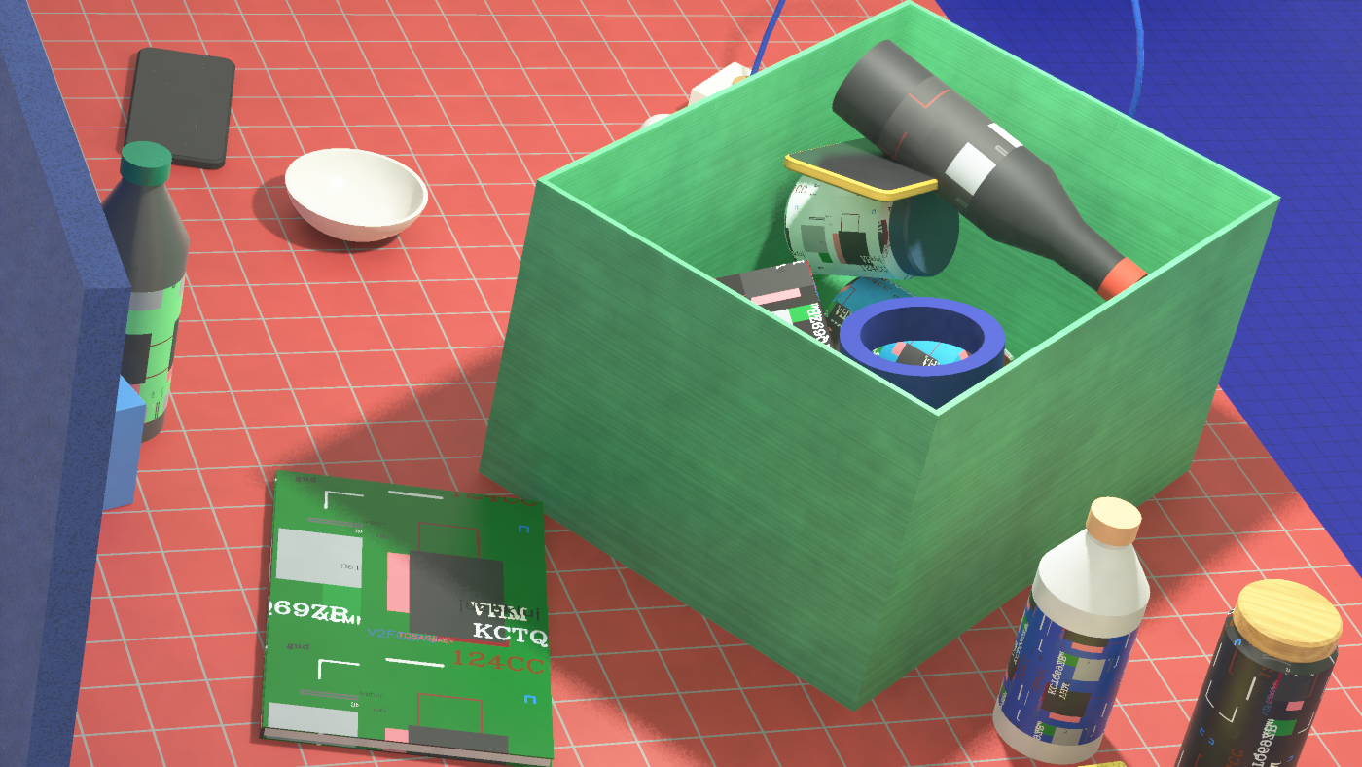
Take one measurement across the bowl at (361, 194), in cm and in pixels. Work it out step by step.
Actual size ≈ 9.5 cm
Edge pixels: (289, 194), (427, 194)
Size in the image = 427 - 289 = 138 px
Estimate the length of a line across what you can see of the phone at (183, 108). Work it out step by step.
Actual size ≈ 7.1 cm
Edge pixels: (130, 101), (230, 115)
Size in the image = sqrt((230 - 130)^2 + (115 - 101)^2) = 101 px
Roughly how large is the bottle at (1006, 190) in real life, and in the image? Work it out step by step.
Actual size ≈ 22.9 cm
Edge pixels: (852, 68), (1127, 287)
Size in the image = sqrt((1127 - 852)^2 + (287 - 68)^2) = 352 px
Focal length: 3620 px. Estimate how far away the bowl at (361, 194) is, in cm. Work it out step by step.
Distance from the camera = focal length * actual size / size in the image = 3620 * 9.5 / 138 = 249.2 cm
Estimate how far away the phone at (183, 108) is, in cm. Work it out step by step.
Distance from the camera = focal length * actual size / size in the image = 3620 * 7.1 / 101 = 254.5 cm
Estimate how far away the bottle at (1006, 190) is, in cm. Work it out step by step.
Distance from the camera = focal length * actual size / size in the image = 3620 * 22.9 / 352 = 235.5 cm
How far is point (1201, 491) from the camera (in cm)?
244.1
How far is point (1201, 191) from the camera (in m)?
2.368
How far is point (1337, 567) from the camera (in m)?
2.397
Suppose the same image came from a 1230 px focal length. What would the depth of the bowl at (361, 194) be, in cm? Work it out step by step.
Distance from the camera = focal length * actual size / size in the image = 1230 * 9.5 / 138 = 84.7 cm
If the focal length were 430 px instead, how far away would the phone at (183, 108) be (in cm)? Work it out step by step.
Distance from the camera = focal length * actual size / size in the image = 430 * 7.1 / 101 = 30.2 cm
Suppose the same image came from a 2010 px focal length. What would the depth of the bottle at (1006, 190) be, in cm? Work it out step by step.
Distance from the camera = focal length * actual size / size in the image = 2010 * 22.9 / 352 = 130.8 cm
